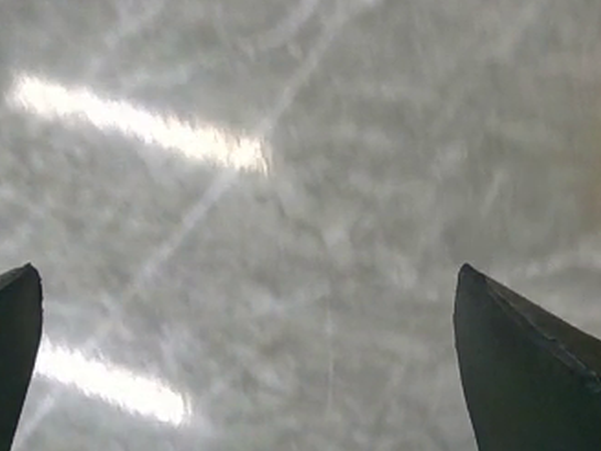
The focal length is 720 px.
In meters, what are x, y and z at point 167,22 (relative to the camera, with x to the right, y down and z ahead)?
(-0.078, -0.119, 0.416)

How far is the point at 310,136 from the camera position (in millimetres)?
403

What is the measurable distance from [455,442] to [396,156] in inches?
6.09

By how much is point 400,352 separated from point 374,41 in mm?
172

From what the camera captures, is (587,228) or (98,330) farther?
(98,330)

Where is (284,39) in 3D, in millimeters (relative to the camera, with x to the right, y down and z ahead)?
(-9, -106, 407)

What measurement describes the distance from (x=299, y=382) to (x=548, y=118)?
0.195 meters

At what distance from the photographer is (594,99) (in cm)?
38.5

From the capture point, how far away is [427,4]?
15.69 inches

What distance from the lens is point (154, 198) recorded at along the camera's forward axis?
0.412 m

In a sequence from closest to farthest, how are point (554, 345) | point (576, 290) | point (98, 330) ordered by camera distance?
point (554, 345)
point (576, 290)
point (98, 330)

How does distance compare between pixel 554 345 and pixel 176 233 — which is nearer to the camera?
pixel 554 345

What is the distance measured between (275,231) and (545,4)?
192mm

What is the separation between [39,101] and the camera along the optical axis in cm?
42.4

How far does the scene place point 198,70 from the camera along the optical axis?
0.413m

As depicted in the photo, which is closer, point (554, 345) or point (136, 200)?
point (554, 345)

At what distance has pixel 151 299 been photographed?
409 millimetres

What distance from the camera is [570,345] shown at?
0.341ft

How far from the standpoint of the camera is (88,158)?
41.8cm

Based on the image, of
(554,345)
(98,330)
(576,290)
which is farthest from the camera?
(98,330)

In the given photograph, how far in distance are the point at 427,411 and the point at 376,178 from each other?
0.417 ft

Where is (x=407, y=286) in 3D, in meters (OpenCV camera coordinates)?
(0.057, 0.033, 0.393)

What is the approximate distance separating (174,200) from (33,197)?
0.087 meters
